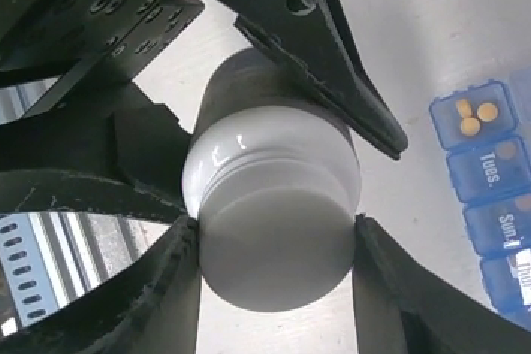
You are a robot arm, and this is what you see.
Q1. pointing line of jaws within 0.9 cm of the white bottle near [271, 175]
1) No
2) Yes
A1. 1)

